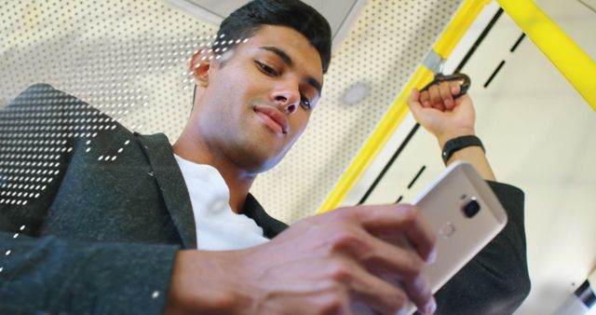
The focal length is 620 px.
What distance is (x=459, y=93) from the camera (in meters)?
1.12

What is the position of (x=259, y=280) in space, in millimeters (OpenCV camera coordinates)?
(-27, 85, 425)

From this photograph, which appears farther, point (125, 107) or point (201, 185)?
point (201, 185)

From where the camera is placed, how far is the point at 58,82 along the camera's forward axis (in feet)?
2.03

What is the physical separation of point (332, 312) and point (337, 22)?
760 millimetres

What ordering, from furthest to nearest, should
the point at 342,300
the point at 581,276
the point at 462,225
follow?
the point at 581,276 → the point at 462,225 → the point at 342,300

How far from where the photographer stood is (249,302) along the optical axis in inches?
16.3

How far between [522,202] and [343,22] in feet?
1.42

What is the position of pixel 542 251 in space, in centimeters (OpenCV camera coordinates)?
(45, 17, 112)

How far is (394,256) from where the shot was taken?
44cm

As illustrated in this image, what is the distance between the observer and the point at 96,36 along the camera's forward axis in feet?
2.11

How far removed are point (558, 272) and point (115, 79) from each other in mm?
870

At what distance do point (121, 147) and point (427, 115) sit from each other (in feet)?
2.06

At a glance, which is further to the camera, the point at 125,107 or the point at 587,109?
the point at 587,109

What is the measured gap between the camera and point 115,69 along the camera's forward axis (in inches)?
25.1

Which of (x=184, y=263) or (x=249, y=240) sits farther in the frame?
(x=249, y=240)

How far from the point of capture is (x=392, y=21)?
113 centimetres

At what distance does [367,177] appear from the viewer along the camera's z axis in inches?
47.6

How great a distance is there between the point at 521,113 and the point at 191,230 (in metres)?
0.77

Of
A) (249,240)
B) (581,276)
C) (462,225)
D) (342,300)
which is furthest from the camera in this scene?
(581,276)

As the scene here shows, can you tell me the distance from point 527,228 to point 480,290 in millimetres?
276

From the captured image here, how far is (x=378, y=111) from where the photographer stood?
3.90 ft

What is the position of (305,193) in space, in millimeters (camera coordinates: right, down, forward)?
(14, 65, 1113)
